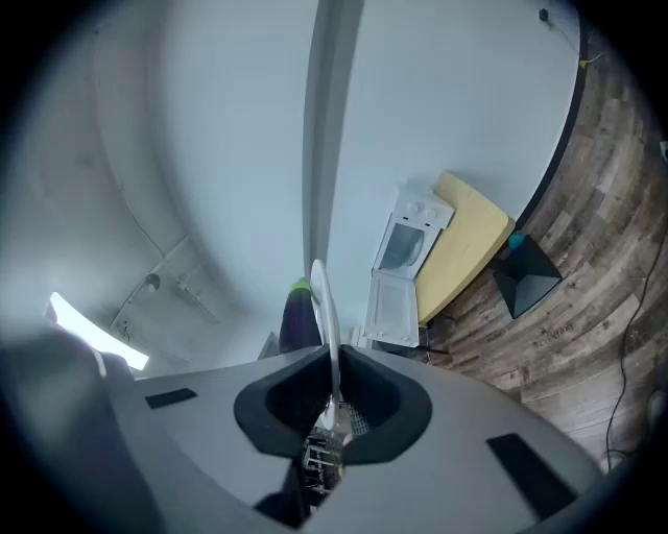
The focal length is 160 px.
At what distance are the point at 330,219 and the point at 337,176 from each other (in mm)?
320

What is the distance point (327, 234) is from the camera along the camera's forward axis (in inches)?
48.76

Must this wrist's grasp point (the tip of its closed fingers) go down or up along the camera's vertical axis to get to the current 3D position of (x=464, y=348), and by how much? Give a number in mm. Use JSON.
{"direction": "down", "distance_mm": 625}

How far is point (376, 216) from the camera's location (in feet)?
3.343

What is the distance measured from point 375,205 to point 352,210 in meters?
0.159

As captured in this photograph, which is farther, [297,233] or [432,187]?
[297,233]

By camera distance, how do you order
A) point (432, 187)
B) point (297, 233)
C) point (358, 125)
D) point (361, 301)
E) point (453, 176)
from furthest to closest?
point (361, 301) > point (297, 233) > point (432, 187) > point (358, 125) > point (453, 176)

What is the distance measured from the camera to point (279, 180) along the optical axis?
0.852m

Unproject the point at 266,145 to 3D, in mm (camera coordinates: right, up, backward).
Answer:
(-389, 674, -708)

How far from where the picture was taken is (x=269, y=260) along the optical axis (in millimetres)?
1417

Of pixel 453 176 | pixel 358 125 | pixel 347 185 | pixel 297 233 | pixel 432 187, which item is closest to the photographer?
pixel 453 176

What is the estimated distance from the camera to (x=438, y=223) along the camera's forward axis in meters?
0.587

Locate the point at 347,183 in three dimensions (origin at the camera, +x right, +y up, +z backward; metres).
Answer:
(0.064, 0.524, -0.919)

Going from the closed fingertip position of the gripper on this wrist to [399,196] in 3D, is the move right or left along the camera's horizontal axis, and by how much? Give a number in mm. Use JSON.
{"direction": "right", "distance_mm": 252}

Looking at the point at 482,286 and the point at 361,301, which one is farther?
the point at 361,301

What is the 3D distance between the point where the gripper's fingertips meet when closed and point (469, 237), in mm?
595

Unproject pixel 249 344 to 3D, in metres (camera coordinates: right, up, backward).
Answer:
(-1.447, -1.306, -2.283)

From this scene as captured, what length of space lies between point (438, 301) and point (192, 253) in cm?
265.1

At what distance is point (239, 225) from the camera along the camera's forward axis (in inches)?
47.23

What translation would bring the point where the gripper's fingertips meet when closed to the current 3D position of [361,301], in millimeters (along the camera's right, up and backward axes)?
(288, -348, -1639)

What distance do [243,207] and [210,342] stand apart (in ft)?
8.640

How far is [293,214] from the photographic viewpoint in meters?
1.001

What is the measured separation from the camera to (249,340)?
2.328 m

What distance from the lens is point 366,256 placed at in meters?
1.278

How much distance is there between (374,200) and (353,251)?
463 millimetres

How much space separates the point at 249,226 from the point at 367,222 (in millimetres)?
938

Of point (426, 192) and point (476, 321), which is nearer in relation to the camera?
point (426, 192)
